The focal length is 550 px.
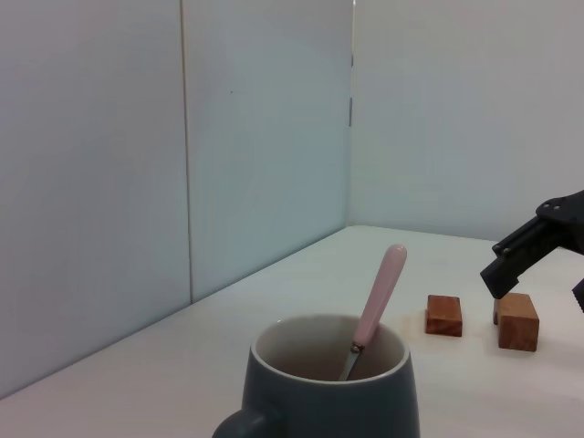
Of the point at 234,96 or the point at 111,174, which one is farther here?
the point at 234,96

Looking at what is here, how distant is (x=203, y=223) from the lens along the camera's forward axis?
56.2 cm

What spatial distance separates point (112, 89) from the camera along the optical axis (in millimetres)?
439

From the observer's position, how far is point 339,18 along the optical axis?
2.527ft

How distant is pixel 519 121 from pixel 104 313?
57.9 cm

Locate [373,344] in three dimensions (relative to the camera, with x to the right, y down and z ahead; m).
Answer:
(0.045, 0.064, 0.288)

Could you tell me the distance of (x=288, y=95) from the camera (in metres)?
0.675

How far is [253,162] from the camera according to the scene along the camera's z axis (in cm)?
62.5

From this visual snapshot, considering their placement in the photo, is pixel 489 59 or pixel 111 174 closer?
pixel 111 174

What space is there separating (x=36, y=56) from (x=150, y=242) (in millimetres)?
183

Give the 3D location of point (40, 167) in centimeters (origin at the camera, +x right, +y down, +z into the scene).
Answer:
(-17.2, -3.8, 39.3)

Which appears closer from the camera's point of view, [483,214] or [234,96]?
[234,96]

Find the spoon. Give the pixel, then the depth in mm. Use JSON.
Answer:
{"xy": [375, 306], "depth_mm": 291}

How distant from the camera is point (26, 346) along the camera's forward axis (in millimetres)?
403

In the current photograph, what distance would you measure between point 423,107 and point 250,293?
0.394m

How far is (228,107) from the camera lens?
57.3cm

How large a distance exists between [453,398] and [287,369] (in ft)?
0.501

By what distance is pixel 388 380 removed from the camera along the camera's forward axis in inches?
9.63
